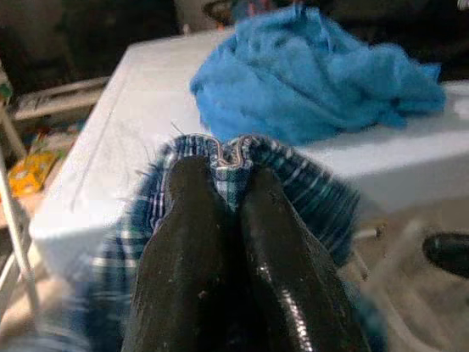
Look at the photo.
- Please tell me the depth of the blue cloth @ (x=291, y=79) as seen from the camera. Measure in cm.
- 26.2 cm
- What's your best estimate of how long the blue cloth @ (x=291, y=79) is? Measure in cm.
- 20.2 cm
